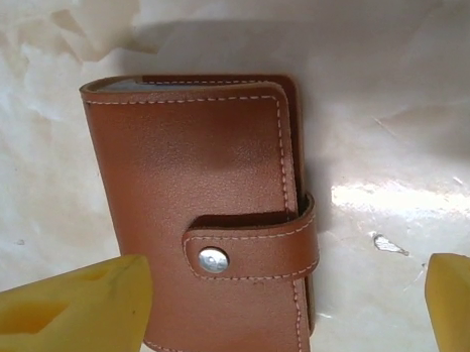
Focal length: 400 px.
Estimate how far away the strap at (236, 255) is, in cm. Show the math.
Real size ~ 4.1 cm
Opposite edges: (191, 269), (314, 233)
Apparent size = sqrt((314 - 191)**2 + (269 - 233)**2) = 128 px
Distance from the camera = focal length * real size / apparent size = 400 * 4.1 / 128 = 12.8 cm
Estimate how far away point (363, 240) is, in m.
0.139
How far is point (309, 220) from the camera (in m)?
0.123
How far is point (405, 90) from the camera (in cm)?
11.9
